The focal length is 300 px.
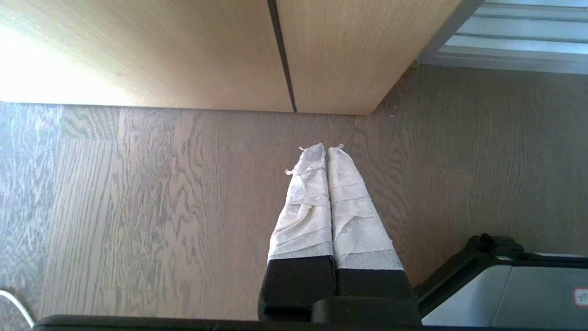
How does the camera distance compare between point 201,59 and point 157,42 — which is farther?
point 201,59

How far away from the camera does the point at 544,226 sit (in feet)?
2.13

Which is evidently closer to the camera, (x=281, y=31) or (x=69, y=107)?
(x=281, y=31)

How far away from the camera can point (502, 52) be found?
0.62 m

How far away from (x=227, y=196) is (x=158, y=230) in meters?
0.17

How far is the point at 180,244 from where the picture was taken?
679mm

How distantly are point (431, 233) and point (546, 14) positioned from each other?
1.646 feet

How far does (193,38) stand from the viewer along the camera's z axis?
1.142 feet

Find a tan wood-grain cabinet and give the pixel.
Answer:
(183, 51)

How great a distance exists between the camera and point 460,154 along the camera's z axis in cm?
66.7

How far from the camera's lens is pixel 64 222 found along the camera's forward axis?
69.4 centimetres

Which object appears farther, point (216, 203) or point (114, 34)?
point (216, 203)

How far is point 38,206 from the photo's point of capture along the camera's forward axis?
698 millimetres

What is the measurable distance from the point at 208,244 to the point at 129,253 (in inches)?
7.30

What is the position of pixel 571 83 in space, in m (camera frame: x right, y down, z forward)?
(0.617, -0.191, 0.665)

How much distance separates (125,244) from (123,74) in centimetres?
39.8

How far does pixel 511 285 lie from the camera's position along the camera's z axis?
16.57 inches

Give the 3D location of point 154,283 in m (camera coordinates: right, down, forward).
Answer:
(-0.317, 0.258, 0.676)
